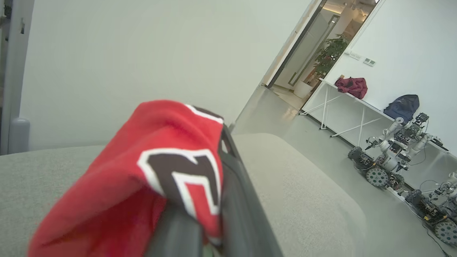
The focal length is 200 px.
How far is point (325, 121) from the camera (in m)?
3.406
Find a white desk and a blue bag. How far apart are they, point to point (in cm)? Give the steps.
White desk: pixel (376, 110), depth ≈ 277.8 cm
Blue bag: pixel (401, 107), depth ≈ 254.3 cm
Offset in the image plane ≈ 15.3 cm
Depth offset = 277.8 - 254.3 = 23.5 cm
Total distance = √(offset in the image plane² + depth offset²) = √(15.3² + 23.5²) = 28.0 cm
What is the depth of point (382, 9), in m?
2.743
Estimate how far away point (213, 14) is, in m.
0.667
